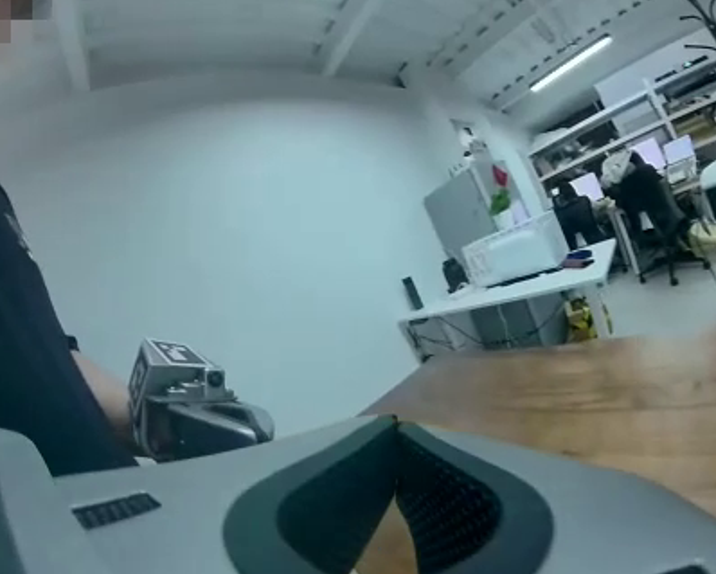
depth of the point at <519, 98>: 314 centimetres
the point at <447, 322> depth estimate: 168 centimetres
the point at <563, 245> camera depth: 112 centimetres
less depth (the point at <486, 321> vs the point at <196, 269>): The point at <196, 269>
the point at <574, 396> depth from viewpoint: 36 centimetres
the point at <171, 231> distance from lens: 128 centimetres
